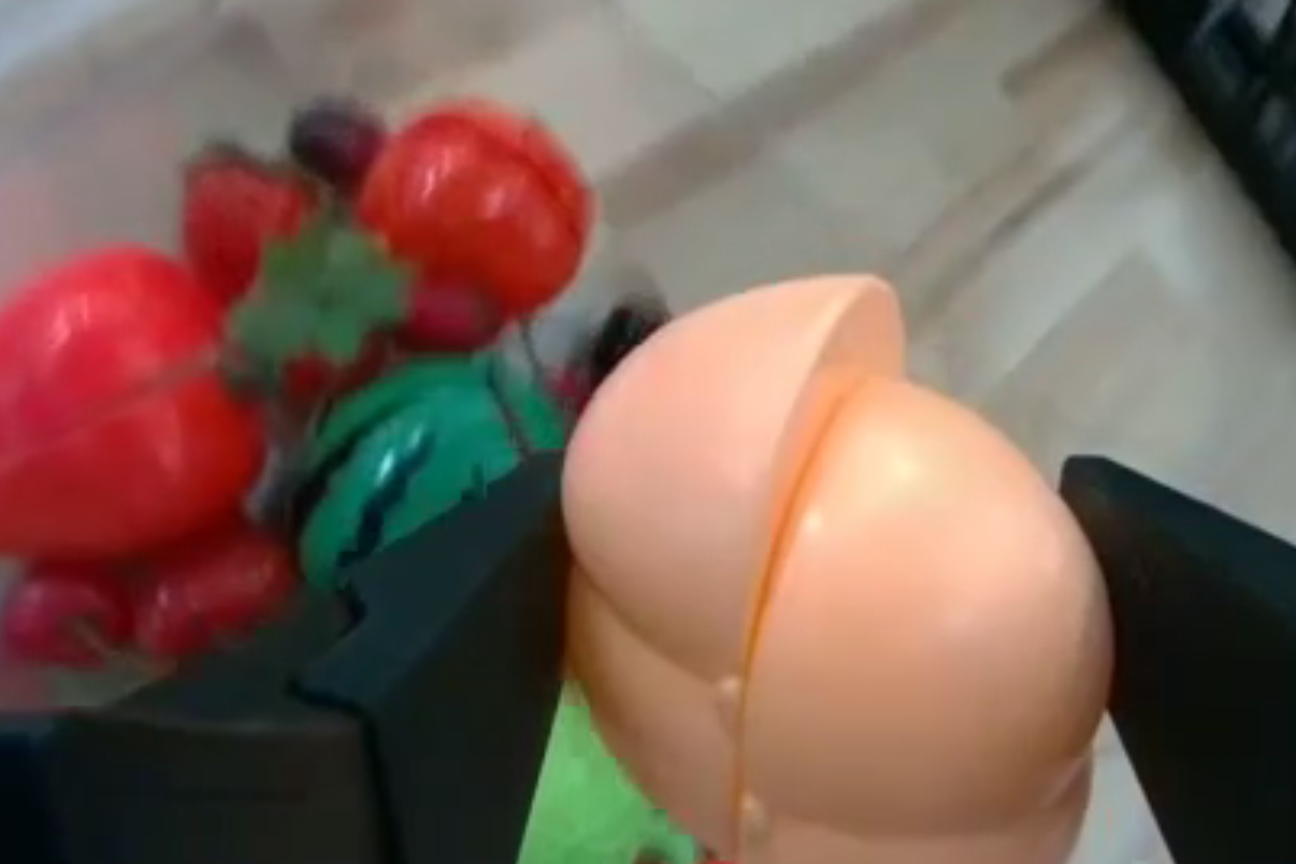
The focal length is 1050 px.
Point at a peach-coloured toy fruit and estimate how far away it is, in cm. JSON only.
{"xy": [833, 598], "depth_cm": 8.5}
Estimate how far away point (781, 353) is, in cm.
9.5
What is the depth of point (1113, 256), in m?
0.430
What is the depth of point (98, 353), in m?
0.190
